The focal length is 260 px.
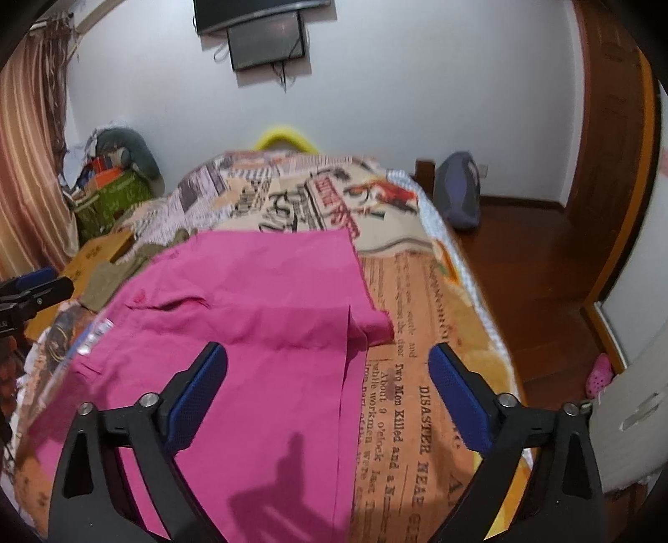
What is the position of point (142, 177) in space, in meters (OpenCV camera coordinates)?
(-1.265, -0.682, 1.339)

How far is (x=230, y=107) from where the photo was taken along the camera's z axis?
1.173 metres

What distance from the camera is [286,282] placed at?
0.297 metres

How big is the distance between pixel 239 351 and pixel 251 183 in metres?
0.509

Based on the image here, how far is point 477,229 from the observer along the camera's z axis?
130.0cm

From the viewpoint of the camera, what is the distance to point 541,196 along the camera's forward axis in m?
1.392

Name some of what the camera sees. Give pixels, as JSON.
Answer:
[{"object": "bed", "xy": [422, 376]}]

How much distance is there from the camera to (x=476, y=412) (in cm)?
6.1

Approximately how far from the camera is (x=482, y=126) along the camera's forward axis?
115.5 centimetres

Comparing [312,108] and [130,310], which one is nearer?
[130,310]

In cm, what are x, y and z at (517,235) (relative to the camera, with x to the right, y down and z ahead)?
(116.6, -25.0, 124.7)

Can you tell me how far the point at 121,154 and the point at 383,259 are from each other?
1747 millimetres

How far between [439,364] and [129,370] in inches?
10.09

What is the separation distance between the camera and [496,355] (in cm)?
24.4

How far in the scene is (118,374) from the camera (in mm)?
172

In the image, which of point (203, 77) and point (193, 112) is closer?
point (203, 77)

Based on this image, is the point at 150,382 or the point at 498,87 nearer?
the point at 150,382

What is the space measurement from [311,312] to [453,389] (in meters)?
0.159
